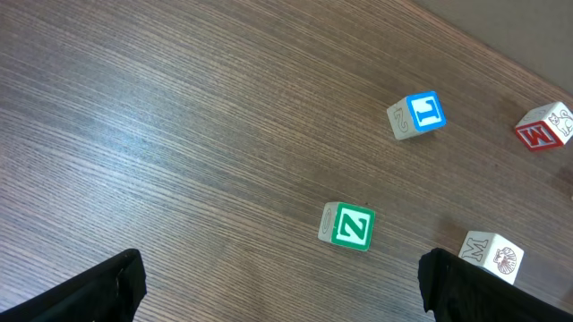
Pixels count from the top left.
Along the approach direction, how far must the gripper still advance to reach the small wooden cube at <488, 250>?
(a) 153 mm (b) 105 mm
(b)
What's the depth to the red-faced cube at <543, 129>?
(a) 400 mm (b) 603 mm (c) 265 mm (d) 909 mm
(c)
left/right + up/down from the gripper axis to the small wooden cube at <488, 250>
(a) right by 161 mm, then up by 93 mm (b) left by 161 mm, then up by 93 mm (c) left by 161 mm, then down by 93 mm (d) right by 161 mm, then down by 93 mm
(d)
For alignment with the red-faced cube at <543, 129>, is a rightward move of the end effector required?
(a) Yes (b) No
(a)
